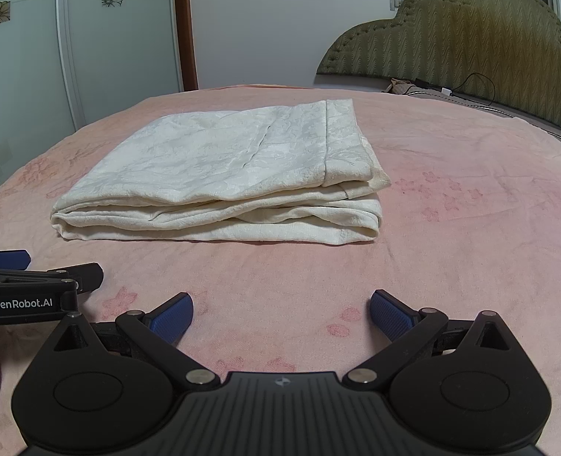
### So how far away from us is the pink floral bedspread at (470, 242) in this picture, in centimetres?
17.1

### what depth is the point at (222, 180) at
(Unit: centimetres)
19.3

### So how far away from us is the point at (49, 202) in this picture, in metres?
0.252

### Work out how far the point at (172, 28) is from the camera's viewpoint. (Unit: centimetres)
116.2

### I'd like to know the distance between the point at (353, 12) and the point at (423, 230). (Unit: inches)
54.9

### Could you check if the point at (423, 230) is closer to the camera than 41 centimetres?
Yes.

